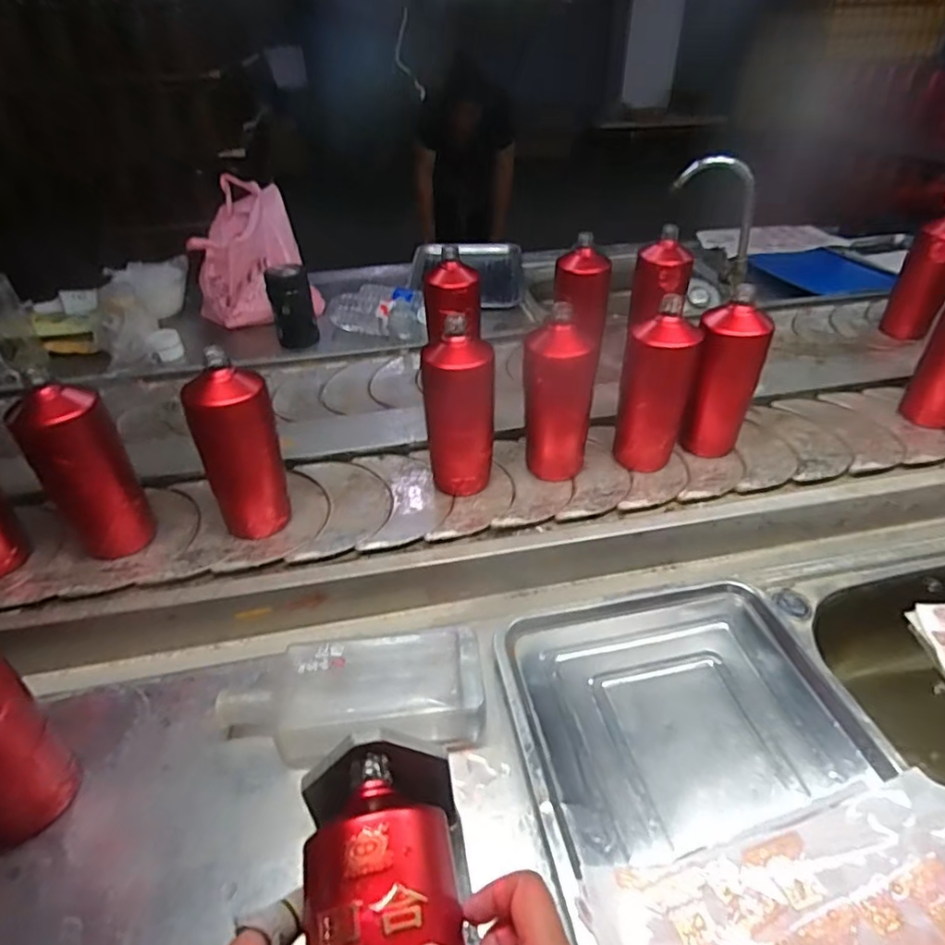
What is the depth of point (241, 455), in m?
0.59
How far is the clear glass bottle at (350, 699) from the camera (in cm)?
50.2
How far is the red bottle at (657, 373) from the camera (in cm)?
70.0
